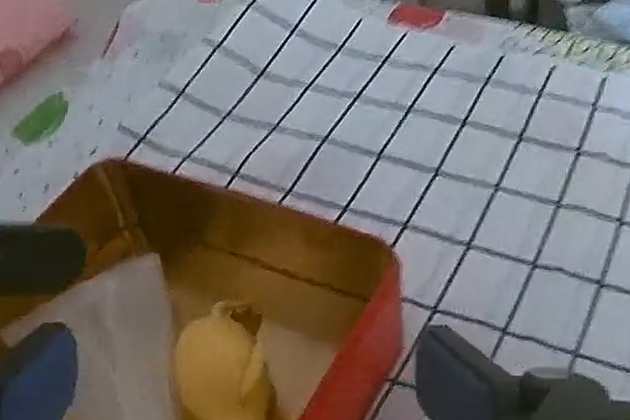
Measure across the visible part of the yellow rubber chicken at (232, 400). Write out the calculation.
Physical size ≈ 4.3 cm
Edge pixels: (181, 412), (275, 391)
Size in the image = √((275 - 181)² + (412 - 391)²) = 96 px
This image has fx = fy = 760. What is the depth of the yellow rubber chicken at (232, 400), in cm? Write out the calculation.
Depth = focal length × physical size / size in the image = 760 × 4.3 / 96 = 34.0 cm
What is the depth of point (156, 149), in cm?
50.3
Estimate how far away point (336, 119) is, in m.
0.496
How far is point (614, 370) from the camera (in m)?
0.321
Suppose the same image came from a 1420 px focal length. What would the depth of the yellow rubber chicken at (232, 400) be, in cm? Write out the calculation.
Depth = focal length × physical size / size in the image = 1420 × 4.3 / 96 = 63.6 cm
